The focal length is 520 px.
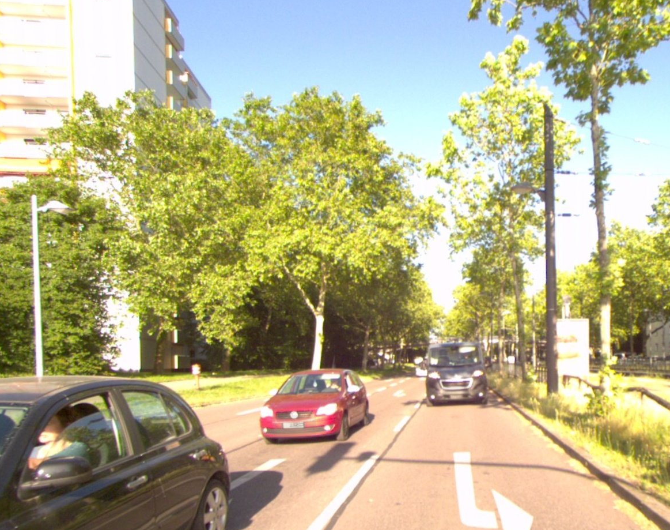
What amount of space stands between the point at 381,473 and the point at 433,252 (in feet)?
101

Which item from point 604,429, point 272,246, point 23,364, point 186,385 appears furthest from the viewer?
point 272,246

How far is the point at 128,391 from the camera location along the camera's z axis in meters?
27.0

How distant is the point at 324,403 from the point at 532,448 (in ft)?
13.8

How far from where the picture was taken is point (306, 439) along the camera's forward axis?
9793 mm

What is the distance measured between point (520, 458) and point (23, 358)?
26.4 meters

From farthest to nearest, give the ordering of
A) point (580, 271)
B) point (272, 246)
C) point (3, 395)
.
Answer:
point (580, 271) → point (272, 246) → point (3, 395)

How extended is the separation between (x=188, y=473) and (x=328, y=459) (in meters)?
5.19

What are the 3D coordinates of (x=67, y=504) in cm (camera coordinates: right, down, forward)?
(-132, 123, 291)

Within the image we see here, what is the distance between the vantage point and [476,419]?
13.2 m

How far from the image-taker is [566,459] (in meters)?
7.03

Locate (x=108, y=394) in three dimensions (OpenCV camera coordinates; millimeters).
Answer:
(-9561, 5891, 25662)

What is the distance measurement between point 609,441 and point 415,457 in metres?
3.28

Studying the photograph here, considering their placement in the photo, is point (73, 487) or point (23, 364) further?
point (23, 364)

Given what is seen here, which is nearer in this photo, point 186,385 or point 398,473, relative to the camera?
point 398,473

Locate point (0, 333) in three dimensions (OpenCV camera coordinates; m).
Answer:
(-14.65, 3.44, 28.32)

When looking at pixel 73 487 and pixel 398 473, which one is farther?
pixel 398 473

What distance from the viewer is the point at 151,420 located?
434 centimetres

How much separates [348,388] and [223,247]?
31.7 m

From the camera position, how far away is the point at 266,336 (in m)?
55.6

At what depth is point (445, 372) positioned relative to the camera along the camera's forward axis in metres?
16.5

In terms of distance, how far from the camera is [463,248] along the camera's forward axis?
31650 mm

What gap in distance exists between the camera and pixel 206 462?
4.66 m
